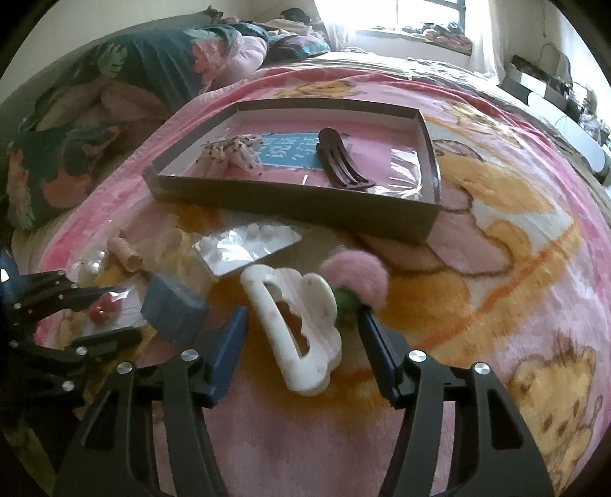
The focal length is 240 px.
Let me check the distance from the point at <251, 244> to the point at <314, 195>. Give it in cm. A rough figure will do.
About 6 cm.
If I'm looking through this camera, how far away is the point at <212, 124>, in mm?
The depth is 307 mm.
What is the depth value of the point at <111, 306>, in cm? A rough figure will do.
I'd say 12 cm.
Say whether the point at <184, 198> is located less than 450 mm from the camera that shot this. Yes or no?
yes
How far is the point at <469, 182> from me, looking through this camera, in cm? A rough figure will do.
Roughly 21 cm from the viewpoint.
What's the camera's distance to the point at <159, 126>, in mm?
499 mm or so.
